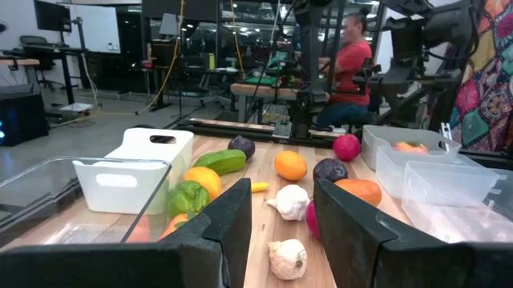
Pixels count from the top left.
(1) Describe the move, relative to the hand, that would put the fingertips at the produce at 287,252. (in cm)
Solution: Estimate: 2.2 cm right, 15.9 cm down and 14.1 cm forward.
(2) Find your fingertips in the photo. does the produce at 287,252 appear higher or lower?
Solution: The produce at 287,252 is lower in the photo.
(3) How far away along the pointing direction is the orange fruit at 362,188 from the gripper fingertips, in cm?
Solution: About 27.3 cm, forward only.
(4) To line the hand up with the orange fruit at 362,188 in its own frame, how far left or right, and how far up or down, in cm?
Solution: The in-plane displacement from the gripper axis to the orange fruit at 362,188 amounts to 15.5 cm right and 14.9 cm down.
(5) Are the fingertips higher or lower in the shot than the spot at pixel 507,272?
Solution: The fingertips are higher in the shot.
